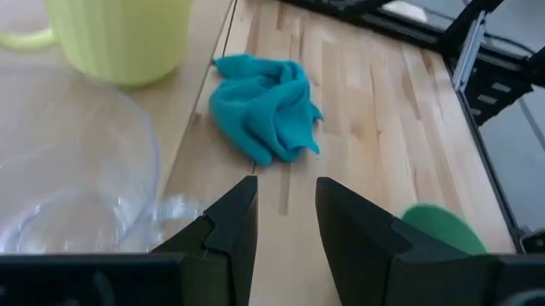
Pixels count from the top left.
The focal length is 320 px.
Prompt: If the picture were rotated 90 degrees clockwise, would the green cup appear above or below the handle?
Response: Below.

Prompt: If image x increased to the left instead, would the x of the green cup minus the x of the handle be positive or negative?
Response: Negative.

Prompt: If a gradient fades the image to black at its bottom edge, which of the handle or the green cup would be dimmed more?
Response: The green cup.

